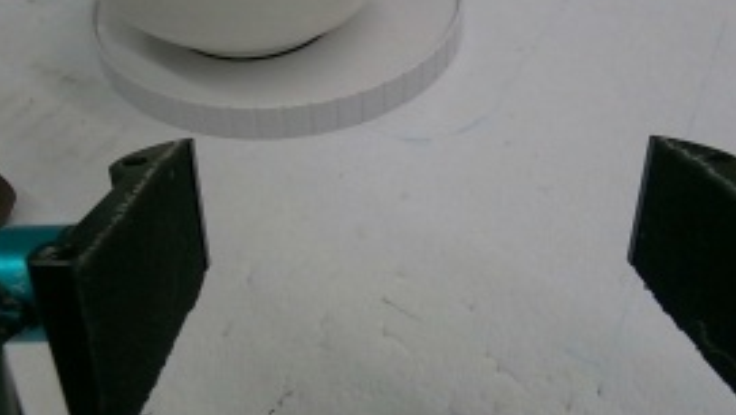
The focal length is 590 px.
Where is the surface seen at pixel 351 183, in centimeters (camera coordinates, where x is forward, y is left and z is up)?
(21.0, 0.6, 0.9)

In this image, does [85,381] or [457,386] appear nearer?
[85,381]

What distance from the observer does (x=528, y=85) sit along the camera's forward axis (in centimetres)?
24.6

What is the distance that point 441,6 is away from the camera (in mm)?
263

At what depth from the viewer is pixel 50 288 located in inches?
2.78

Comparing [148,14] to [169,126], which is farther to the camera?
[169,126]

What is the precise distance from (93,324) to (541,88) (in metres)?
0.211

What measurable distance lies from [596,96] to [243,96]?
141mm

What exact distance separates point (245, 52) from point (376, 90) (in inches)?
2.01

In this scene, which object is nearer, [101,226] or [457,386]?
[101,226]

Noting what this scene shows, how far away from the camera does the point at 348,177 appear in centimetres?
21.2

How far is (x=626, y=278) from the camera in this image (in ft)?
0.602

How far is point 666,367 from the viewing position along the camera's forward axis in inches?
6.46

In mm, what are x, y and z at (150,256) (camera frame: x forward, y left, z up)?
(89, 33, -7)

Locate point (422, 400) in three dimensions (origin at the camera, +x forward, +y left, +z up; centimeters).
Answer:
(15.9, -1.5, -5.2)

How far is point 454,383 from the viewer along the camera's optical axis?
0.162m

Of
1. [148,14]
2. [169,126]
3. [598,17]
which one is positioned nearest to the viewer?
[148,14]

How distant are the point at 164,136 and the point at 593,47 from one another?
7.40 inches

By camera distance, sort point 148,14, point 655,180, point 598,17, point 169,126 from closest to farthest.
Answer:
point 655,180 < point 148,14 < point 169,126 < point 598,17

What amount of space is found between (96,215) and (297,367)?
3.80 inches

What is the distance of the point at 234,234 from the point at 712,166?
14.4cm

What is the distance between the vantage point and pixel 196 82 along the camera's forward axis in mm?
228

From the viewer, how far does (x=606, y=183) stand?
209mm
